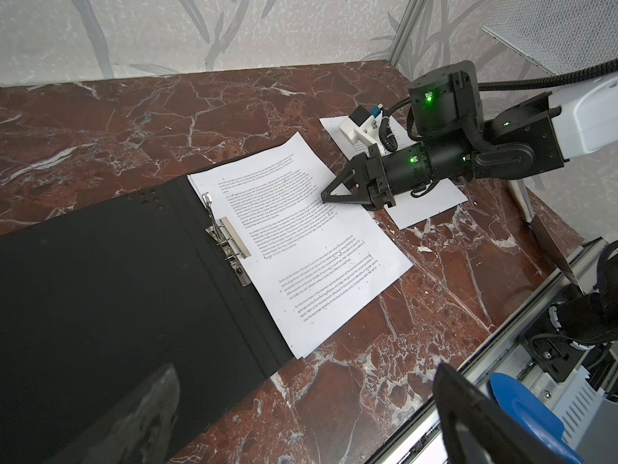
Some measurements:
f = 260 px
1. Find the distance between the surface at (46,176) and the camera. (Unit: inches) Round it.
14 in
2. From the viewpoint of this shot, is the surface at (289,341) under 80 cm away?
yes
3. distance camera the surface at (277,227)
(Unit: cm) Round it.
41 cm
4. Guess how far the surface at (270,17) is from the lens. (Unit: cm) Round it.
60 cm
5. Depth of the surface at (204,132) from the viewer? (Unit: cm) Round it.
48 cm
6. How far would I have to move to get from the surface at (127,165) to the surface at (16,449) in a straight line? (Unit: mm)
329 mm
